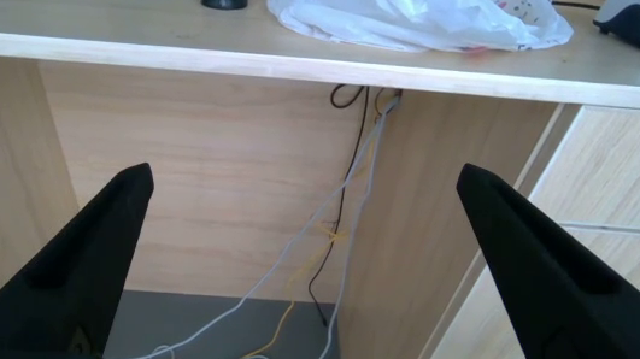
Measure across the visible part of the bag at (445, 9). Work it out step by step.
Real size ≈ 27.6 cm
Opposite edges: (268, 9), (555, 9)
Size in the image = 555 − 268 = 287 px
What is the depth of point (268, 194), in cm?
96.6
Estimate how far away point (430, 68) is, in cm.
30.9
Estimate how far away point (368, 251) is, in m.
0.88
